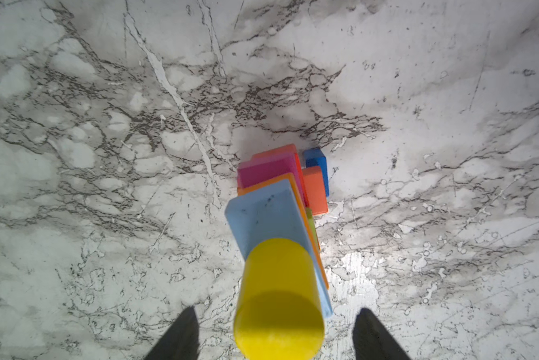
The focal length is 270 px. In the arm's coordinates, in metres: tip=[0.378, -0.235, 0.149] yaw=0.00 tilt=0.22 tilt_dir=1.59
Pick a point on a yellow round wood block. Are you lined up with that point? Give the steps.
Yellow round wood block: at (278, 299)
Going straight down, the gripper lands at: (272, 326)
Offset right in the picture ≈ 0.002 m
Offset up in the picture ≈ 0.014 m
Picture right, in the arm's axes = (cos(yaw), sin(yaw)) = (cos(0.00), sin(0.00)) = (1.000, 0.000)
Picture up, in the arm's axes = (-sin(yaw), cos(yaw)) = (0.000, 1.000)
Move = offset right × picture right + offset up × picture up = 0.002 × (1.000, 0.000) + 0.014 × (0.000, 1.000) = (0.002, 0.014) m
Goal = tip + move = (0.378, -0.235) + (0.002, 0.014) = (0.380, -0.221) m
Length of the move = √(0.002² + 0.014²) = 0.014 m
Lined up (within 0.02 m)? 0.014 < 0.02, so yes
